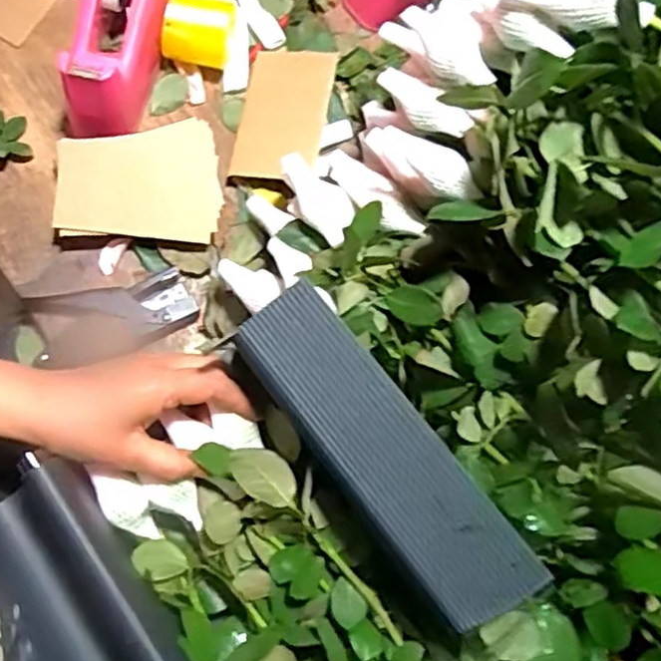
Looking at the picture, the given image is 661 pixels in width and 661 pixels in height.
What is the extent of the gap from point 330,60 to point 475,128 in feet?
0.636

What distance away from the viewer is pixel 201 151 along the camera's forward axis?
581mm

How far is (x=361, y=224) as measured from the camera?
528mm

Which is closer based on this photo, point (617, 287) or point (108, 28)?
point (617, 287)

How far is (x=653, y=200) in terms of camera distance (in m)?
0.463

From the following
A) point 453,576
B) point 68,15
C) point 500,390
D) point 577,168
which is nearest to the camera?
point 453,576

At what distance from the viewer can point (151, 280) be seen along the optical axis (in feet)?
1.876

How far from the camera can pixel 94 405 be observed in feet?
1.341

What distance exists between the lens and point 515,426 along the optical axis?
0.536 meters

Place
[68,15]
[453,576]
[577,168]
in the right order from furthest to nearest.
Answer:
1. [68,15]
2. [577,168]
3. [453,576]

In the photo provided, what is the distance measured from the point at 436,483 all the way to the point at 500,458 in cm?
16.2

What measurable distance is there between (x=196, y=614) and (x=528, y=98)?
39.5 centimetres

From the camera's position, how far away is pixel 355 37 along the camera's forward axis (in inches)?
26.24

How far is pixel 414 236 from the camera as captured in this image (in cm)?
52.4

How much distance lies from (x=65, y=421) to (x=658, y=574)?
37.8 cm

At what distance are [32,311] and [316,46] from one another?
1.233 feet

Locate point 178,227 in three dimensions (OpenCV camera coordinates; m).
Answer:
(-0.135, -0.092, 0.570)

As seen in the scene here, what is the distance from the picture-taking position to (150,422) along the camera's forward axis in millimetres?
429

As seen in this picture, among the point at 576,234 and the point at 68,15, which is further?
the point at 68,15

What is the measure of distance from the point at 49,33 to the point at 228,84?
19.4 centimetres

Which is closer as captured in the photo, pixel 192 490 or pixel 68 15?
pixel 192 490

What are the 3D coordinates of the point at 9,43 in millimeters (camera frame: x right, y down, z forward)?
(-324, -291, 608)

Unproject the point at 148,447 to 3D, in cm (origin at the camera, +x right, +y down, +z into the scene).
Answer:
(-12.0, 7.5, 42.3)
